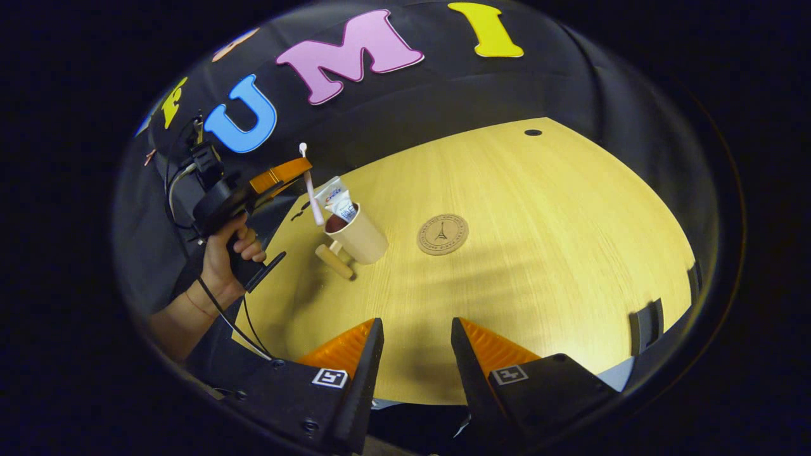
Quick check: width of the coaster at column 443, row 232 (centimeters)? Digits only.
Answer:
8.8
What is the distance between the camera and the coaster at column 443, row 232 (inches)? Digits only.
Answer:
13.7
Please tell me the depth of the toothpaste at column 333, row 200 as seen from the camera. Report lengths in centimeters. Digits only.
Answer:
29.6
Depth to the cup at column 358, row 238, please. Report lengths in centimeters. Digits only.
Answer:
32.5
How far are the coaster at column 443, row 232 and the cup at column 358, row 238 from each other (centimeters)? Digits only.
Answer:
14.4
